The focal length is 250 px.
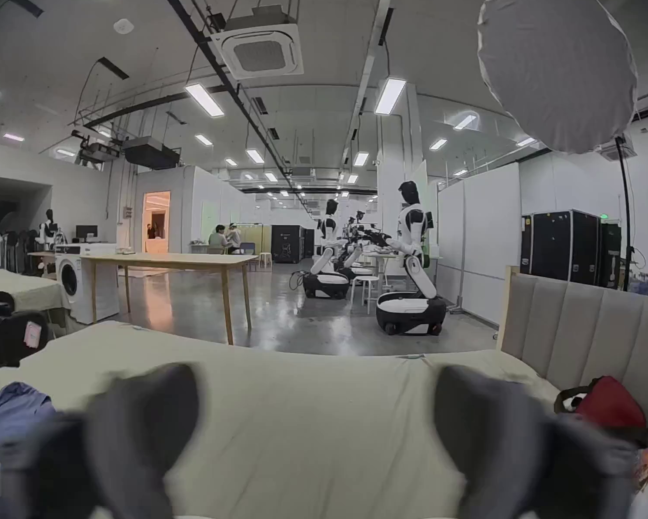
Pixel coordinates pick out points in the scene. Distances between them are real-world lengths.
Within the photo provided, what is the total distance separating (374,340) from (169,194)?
7.122m

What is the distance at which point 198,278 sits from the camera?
208.39 inches

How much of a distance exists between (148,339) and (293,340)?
146.1 centimetres

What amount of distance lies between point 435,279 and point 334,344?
2412mm

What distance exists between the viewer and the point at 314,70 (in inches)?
191.44

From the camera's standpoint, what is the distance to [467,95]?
5.059 meters

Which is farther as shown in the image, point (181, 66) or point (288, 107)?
point (288, 107)

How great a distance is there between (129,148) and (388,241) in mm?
6701

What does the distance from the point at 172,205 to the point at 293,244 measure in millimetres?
4052

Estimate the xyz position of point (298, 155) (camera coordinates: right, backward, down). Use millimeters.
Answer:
(-983, -8908, -3986)

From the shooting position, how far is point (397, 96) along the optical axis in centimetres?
347.5

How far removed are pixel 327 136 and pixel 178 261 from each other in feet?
26.183

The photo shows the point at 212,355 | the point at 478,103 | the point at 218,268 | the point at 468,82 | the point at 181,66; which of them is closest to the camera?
the point at 212,355

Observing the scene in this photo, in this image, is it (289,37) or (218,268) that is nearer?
(218,268)

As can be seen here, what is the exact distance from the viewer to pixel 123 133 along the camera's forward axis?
201.63 inches

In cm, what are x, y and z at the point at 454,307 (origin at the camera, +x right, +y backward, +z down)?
(177.2, -301.4, 64.8)

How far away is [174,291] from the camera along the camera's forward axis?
3.855 meters

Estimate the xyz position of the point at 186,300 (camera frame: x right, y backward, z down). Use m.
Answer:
(-2.132, -3.415, 0.647)

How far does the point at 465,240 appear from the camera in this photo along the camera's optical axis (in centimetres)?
290.5

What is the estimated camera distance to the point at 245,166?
8.252 m

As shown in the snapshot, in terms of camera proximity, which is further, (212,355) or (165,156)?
(165,156)

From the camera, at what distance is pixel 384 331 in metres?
2.451

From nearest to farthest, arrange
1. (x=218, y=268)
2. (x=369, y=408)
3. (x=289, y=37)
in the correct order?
(x=369, y=408) → (x=218, y=268) → (x=289, y=37)
